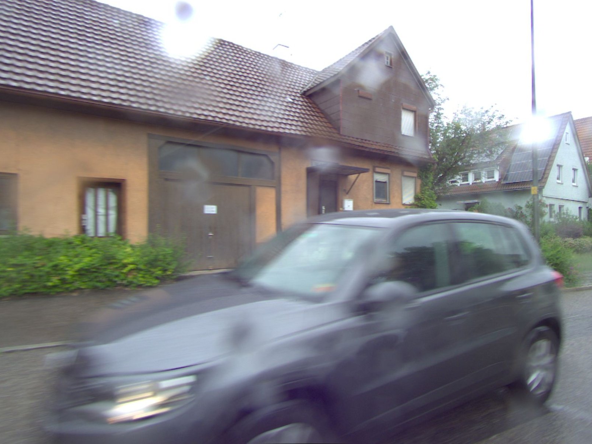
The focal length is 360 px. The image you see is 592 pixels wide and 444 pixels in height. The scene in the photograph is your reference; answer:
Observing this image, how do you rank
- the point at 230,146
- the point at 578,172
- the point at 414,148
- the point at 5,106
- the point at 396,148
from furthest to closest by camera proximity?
the point at 578,172 > the point at 414,148 > the point at 396,148 > the point at 230,146 > the point at 5,106

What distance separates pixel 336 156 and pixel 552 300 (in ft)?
32.9

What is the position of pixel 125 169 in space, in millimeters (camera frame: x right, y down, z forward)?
(-4150, -1237, 9073)

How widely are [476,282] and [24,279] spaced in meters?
7.44

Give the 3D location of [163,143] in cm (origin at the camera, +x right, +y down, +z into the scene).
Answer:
(-343, -197, 965)

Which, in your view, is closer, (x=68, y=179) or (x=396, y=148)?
(x=68, y=179)

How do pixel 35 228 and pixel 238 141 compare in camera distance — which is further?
pixel 238 141

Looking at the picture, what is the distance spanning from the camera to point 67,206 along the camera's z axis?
27.7 ft

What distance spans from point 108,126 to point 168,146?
143cm

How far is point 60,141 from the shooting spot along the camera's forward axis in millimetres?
8394

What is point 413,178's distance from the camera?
49.2ft

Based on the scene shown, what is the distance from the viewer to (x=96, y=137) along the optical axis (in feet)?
28.7

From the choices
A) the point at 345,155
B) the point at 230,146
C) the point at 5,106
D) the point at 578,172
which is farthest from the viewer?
the point at 578,172

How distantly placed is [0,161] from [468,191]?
962 inches

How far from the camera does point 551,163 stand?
22049 millimetres

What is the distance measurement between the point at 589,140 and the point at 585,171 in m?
11.9

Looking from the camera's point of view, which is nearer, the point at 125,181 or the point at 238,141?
the point at 125,181

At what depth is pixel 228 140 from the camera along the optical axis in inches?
417

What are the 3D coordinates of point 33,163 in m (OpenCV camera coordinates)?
(-5.69, -1.22, 8.16)

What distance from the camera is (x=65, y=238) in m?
8.10

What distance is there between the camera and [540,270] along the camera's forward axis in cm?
325

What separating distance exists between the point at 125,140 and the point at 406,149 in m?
10.2

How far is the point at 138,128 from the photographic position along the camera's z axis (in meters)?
9.29
